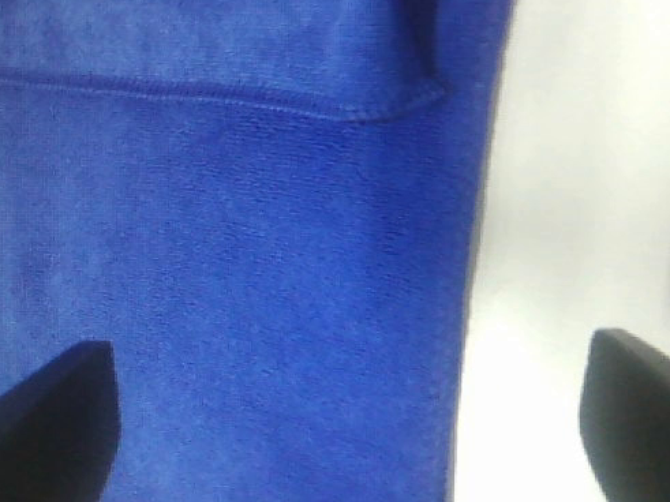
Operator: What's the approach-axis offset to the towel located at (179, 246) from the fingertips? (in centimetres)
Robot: 8.5 cm
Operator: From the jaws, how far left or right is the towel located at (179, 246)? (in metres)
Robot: left by 0.047 m
